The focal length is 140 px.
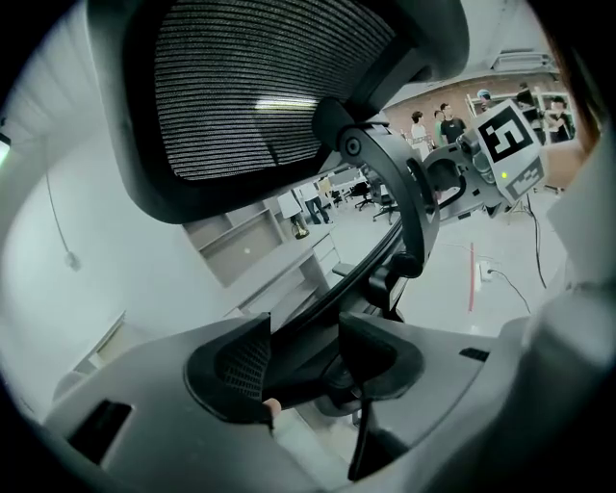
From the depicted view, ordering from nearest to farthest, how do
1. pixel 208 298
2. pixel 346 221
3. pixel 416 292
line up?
pixel 208 298 → pixel 416 292 → pixel 346 221

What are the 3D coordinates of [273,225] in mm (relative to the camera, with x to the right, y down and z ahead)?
(-297, -172, 1236)

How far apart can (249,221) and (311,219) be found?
8.708 feet

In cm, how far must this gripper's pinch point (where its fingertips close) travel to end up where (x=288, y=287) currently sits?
128.7

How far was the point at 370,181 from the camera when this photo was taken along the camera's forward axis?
6.839ft

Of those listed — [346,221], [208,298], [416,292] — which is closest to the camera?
[208,298]

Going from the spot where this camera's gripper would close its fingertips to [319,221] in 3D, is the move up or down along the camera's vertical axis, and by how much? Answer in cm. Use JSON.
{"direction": "up", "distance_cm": 63.2}

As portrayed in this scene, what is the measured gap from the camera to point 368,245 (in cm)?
200.4

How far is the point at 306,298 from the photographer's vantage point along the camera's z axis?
1.208m

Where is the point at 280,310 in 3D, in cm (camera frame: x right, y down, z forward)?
(-23.4, 55.7, 117.0)

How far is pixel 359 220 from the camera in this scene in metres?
2.807

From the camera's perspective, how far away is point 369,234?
2.222 meters

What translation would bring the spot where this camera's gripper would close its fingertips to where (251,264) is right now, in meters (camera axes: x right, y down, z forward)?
(-0.482, 0.106, 1.064)

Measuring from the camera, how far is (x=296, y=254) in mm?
996

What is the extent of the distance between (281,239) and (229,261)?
1.563 ft

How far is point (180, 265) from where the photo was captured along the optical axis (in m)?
0.807

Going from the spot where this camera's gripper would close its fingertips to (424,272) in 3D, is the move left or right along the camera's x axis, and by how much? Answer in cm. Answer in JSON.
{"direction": "right", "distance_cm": 124.1}

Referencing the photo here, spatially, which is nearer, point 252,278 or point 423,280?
point 252,278

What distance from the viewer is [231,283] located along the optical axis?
100.6cm

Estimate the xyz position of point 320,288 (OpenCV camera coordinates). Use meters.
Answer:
(0.122, 0.401, 1.321)

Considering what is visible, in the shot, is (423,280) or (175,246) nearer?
(175,246)

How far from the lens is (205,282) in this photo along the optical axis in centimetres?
90.5

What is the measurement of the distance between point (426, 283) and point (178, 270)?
2118 mm

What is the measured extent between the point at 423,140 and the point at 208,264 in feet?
10.565

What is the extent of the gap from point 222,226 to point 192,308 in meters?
0.672

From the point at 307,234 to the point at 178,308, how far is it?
46.43 inches

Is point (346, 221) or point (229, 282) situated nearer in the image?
point (229, 282)
